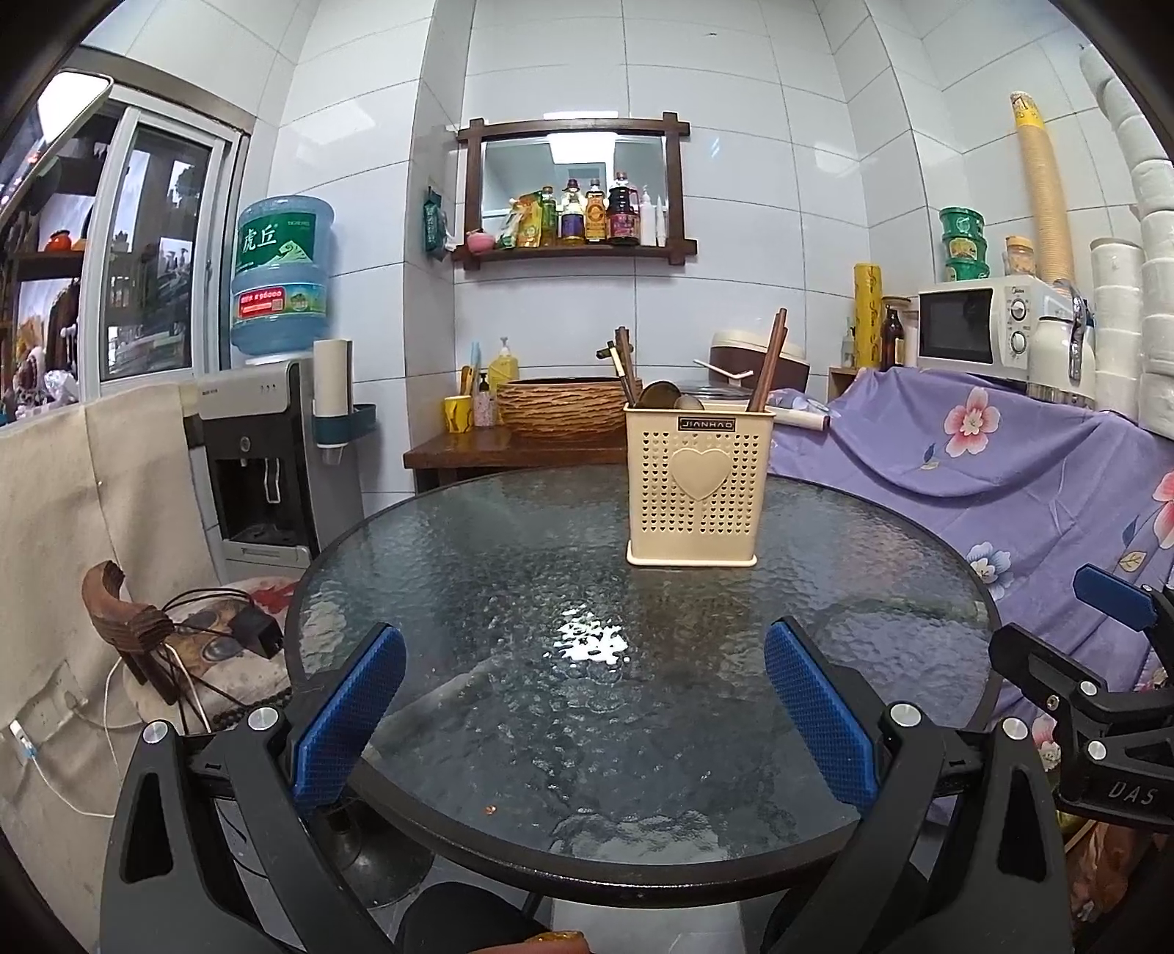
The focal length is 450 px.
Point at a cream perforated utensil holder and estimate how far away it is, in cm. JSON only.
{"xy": [697, 484], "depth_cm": 41.4}
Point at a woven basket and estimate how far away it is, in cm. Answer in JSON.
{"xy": [566, 407], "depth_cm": 102.4}
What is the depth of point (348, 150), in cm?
84.3
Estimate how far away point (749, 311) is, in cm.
134.7
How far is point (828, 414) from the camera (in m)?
0.934
